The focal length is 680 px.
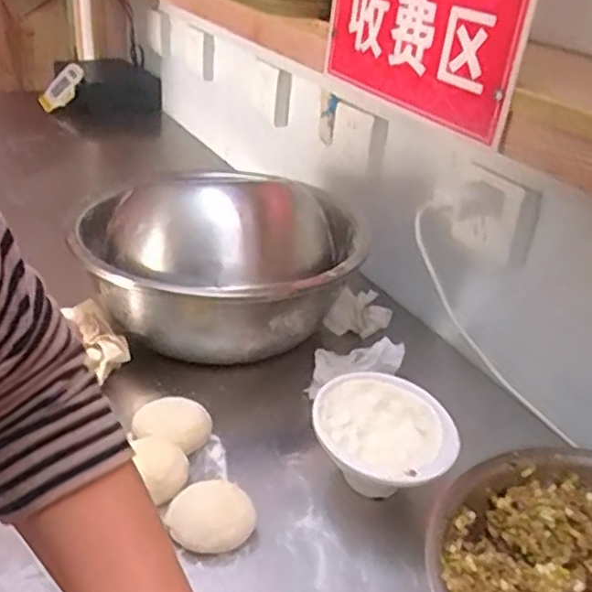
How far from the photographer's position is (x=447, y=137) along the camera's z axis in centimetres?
71.7

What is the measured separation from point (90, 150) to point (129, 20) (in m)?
0.336

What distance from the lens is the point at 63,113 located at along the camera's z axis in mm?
1490

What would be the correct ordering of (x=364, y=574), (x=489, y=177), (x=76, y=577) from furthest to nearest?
(x=489, y=177), (x=364, y=574), (x=76, y=577)

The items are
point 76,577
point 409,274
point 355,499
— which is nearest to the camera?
point 76,577

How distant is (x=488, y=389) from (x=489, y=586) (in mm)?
342

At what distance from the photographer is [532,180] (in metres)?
0.612

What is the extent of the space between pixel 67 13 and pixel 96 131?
1.157 meters

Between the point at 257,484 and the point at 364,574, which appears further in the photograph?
the point at 257,484

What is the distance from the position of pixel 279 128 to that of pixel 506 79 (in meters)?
0.520

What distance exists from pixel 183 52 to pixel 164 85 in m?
0.187

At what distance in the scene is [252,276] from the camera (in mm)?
699

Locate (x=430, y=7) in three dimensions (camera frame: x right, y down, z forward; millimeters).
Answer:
(124, -267, 648)

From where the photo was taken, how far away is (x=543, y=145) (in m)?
0.576

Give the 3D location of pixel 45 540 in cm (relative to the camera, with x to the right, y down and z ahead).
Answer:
(-13.9, 13.5, 36.5)

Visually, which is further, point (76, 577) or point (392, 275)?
point (392, 275)

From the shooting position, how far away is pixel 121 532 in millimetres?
364

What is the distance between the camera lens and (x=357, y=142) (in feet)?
2.890

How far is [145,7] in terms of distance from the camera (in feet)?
4.838

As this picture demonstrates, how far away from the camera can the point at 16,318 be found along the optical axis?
0.340m

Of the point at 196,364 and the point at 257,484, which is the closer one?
the point at 257,484

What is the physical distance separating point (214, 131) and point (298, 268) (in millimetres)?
668

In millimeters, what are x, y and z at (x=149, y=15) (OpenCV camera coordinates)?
(-312, -597, 1463)
